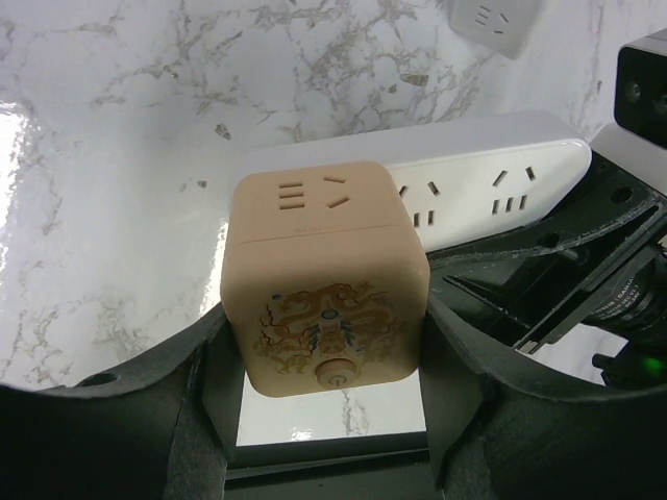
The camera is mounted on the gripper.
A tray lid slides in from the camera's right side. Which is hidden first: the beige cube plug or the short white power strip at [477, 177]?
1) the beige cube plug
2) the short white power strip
2
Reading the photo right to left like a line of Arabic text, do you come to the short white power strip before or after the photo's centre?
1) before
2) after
1
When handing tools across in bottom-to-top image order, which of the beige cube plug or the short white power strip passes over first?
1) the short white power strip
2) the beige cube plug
2
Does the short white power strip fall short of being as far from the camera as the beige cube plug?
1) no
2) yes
1
